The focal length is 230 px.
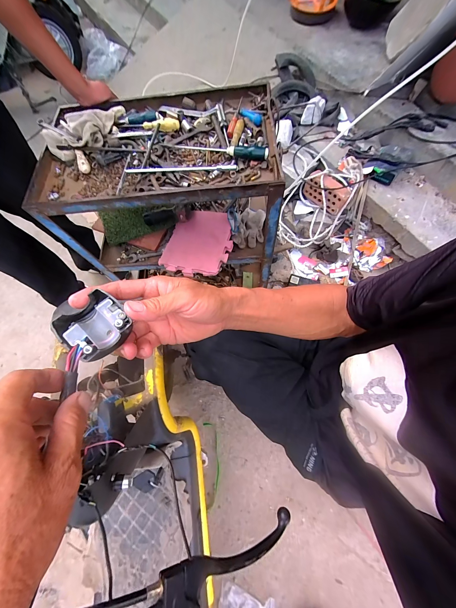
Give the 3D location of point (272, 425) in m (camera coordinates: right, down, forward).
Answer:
(0.094, 0.256, 0.477)

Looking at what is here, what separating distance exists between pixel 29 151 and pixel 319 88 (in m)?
1.410

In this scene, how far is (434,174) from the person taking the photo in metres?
1.039

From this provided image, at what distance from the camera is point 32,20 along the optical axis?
49.5 centimetres

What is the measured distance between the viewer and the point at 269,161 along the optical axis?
580mm

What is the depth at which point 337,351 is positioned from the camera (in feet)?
1.589

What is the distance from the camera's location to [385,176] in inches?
41.50

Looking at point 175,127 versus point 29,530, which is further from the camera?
point 175,127

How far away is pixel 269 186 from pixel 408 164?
3.146 feet

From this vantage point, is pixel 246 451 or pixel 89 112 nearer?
pixel 89 112

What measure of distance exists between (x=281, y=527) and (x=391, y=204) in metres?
1.294

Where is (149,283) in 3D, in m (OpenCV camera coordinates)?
(-0.091, -0.024, 0.262)

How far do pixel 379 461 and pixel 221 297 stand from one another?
26.9 centimetres

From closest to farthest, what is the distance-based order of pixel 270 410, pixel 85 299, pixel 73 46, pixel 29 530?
1. pixel 29 530
2. pixel 85 299
3. pixel 270 410
4. pixel 73 46

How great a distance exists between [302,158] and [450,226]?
755 millimetres

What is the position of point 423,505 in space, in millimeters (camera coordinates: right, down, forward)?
(173, 178, 199)

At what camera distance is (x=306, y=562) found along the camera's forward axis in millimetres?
821

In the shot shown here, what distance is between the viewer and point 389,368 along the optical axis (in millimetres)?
260

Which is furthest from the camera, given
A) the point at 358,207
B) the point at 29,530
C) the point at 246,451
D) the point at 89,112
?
the point at 358,207

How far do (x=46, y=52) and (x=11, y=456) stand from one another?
2.779ft

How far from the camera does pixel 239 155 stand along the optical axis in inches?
22.30

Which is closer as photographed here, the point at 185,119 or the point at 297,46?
the point at 185,119

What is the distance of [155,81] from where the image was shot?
3.712ft
